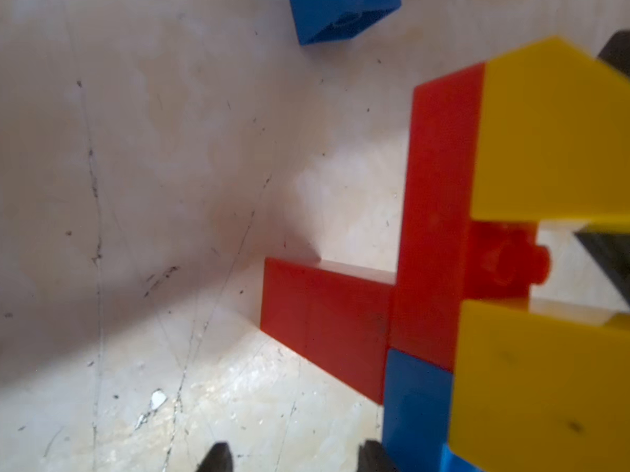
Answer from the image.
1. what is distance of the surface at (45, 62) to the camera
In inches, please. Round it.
4 in
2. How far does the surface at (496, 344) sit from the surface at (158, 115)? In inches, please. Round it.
5 in
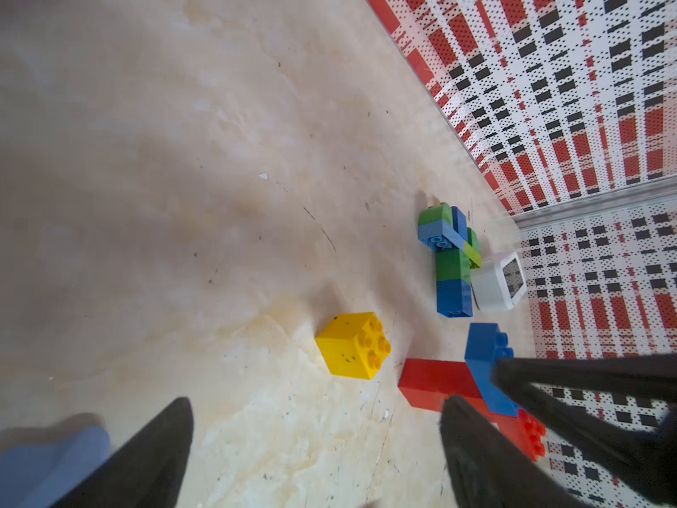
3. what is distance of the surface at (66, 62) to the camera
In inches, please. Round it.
5 in
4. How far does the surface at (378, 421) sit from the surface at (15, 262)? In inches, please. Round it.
10 in
